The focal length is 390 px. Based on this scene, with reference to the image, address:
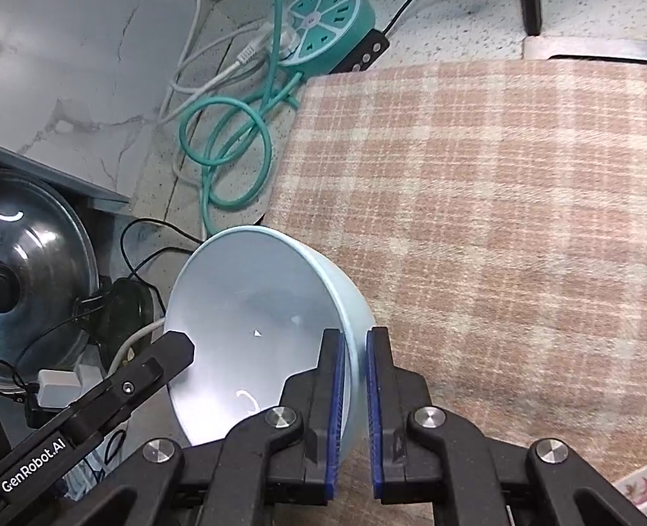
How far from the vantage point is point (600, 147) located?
179 mm

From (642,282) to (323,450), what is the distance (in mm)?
185

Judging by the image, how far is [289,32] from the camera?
1.117ft

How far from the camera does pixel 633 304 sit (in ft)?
0.515

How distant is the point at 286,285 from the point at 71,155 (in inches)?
13.50

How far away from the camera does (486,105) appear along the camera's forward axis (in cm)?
22.7

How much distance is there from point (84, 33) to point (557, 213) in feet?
1.565

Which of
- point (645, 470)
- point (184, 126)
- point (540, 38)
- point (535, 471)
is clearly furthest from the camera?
point (184, 126)

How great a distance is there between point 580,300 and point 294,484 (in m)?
0.176

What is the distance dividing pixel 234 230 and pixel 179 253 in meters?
0.291

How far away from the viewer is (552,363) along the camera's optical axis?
17.5cm

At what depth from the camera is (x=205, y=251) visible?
171mm

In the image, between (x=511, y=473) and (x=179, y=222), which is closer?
(x=511, y=473)

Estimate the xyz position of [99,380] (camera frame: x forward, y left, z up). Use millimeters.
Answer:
(427, 285, -152)

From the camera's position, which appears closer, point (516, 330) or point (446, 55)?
point (516, 330)

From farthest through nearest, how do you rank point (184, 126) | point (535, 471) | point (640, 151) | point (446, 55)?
1. point (184, 126)
2. point (446, 55)
3. point (640, 151)
4. point (535, 471)

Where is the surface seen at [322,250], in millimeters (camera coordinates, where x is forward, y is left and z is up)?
(273, 0, 9)

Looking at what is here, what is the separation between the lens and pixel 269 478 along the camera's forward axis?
0.070 meters

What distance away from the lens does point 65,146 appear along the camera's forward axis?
34.6 cm

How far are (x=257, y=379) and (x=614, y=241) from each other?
0.641 ft

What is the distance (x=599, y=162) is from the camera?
0.586ft

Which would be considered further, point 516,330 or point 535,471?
point 516,330

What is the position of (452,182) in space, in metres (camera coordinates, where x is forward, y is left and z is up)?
(0.229, -0.079, 0.049)
